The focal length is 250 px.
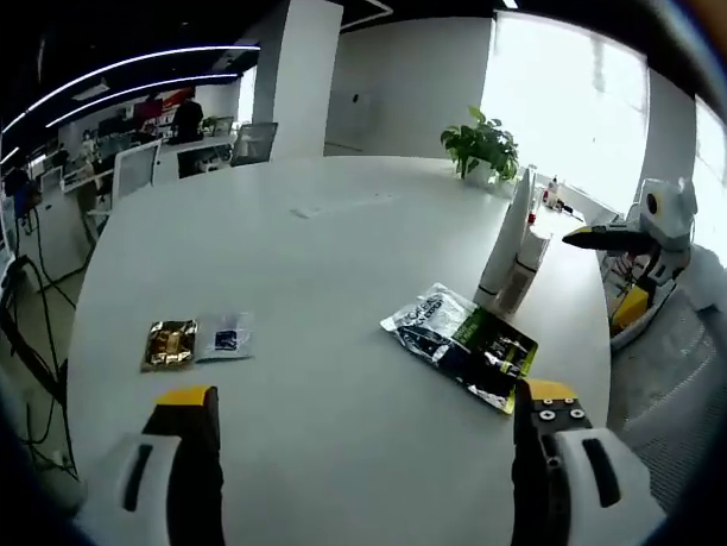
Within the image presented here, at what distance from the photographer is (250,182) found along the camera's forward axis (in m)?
0.63

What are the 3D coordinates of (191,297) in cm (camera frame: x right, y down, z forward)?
(-20.2, 3.0, 24.5)

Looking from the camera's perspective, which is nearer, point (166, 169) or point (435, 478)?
point (435, 478)

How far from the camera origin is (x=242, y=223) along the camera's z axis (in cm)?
41.6

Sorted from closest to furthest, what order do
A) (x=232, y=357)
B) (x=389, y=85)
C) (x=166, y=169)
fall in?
1. (x=232, y=357)
2. (x=166, y=169)
3. (x=389, y=85)

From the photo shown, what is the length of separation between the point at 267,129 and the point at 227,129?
164.3 centimetres

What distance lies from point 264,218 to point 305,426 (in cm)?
38.1

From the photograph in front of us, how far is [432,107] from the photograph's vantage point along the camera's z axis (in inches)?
88.75

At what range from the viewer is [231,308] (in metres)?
0.24

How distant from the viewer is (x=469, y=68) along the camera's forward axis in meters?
1.78

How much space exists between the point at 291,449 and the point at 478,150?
1.11 metres

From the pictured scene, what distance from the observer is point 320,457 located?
13.9cm

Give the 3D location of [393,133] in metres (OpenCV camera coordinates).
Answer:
(0.362, -1.686, 2.705)

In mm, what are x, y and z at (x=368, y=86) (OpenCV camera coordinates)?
(59, -2442, 2634)

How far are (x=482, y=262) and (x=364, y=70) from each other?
3.47 metres

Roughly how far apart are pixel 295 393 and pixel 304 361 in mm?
34

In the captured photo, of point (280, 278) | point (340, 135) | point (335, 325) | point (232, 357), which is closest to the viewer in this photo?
point (232, 357)

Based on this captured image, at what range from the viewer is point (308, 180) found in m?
0.68

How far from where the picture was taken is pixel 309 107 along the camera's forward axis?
236.6cm

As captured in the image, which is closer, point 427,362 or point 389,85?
point 427,362

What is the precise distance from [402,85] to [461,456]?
10.711 feet

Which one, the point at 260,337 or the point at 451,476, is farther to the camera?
the point at 260,337

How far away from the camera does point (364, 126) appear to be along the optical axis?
2935mm
